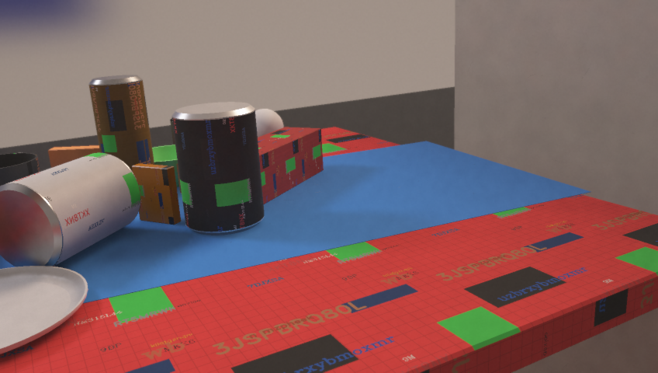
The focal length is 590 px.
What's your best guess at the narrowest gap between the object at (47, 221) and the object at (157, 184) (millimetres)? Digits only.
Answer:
16
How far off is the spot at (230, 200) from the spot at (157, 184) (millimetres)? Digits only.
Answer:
86
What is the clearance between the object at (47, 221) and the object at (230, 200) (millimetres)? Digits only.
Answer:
37
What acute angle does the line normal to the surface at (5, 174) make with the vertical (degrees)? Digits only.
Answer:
89
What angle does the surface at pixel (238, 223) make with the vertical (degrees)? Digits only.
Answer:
0
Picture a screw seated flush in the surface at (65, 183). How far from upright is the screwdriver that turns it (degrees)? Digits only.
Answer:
37
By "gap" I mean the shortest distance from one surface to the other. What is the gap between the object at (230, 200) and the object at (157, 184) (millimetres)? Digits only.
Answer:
9
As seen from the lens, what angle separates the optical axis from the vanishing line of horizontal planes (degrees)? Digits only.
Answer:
16
